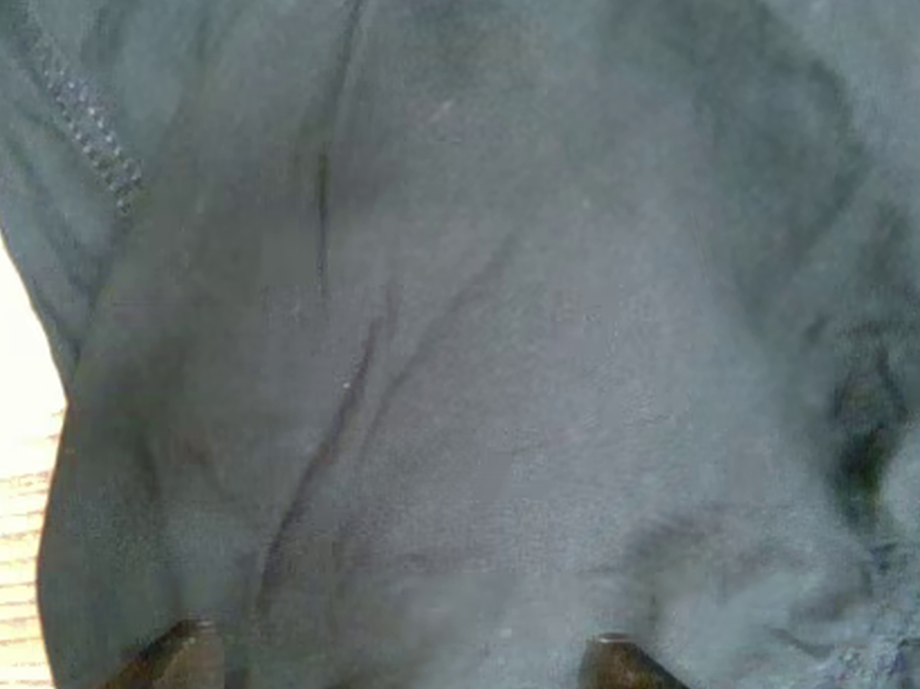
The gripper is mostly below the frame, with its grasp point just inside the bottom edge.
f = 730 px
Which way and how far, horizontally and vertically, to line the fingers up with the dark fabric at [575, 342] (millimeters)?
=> Right by 44mm, up by 3mm
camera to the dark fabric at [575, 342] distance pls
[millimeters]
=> 189mm
